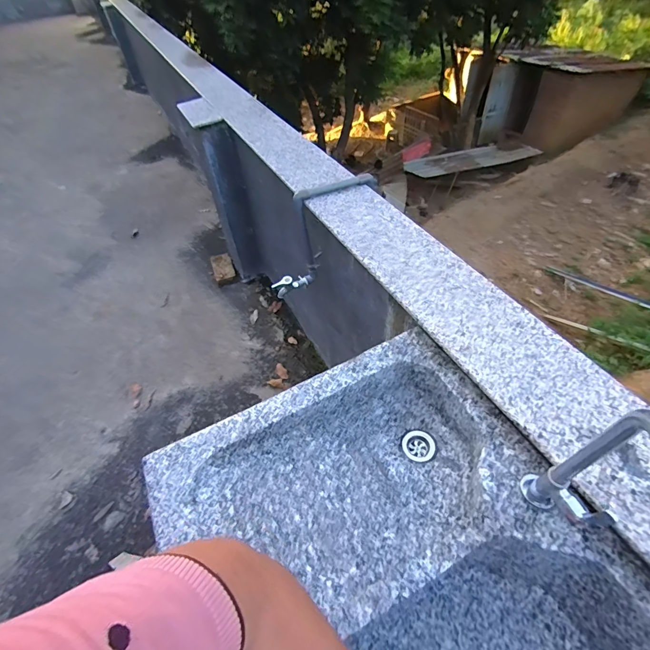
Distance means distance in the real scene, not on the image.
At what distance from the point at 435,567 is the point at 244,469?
0.298 metres

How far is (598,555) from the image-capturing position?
44.8 centimetres

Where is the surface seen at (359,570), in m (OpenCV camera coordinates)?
(0.046, 0.327, 0.501)

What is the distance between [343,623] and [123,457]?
1124mm

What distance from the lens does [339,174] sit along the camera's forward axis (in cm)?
100.9

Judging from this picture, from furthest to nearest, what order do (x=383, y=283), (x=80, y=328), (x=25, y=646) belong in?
1. (x=80, y=328)
2. (x=383, y=283)
3. (x=25, y=646)

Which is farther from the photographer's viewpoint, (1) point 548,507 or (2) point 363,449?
(2) point 363,449

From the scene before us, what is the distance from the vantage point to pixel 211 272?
181.5 centimetres

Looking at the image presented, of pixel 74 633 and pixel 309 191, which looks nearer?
pixel 74 633

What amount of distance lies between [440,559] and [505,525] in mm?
97

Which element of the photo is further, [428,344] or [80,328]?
[80,328]

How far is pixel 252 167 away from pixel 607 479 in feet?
4.338

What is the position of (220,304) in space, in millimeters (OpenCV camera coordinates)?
(-480, -95, 1728)

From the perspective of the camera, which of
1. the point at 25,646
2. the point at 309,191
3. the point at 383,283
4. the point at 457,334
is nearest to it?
the point at 25,646

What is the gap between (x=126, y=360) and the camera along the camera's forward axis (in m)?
1.494

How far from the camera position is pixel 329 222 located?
86.8 centimetres

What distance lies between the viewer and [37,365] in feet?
4.927

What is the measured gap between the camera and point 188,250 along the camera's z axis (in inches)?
76.37

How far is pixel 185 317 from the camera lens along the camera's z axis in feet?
5.483

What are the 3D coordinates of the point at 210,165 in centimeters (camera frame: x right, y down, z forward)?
(-43.2, -59.9, 141.5)

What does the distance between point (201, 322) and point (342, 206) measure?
1006 millimetres

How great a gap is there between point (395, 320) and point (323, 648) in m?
0.596

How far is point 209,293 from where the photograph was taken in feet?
5.747
